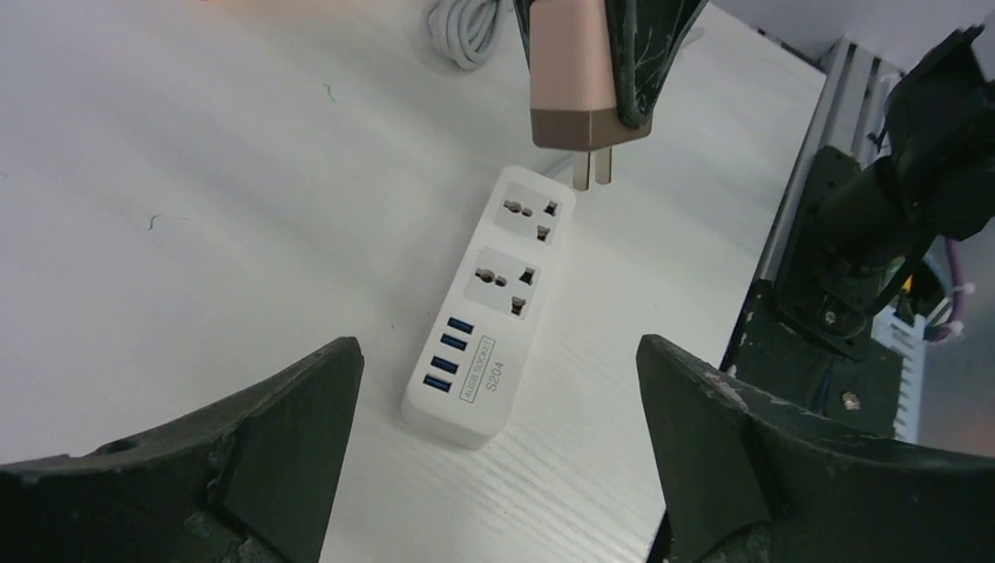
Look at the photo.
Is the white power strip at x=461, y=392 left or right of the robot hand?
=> left
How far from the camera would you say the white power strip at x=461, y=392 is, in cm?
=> 23.2
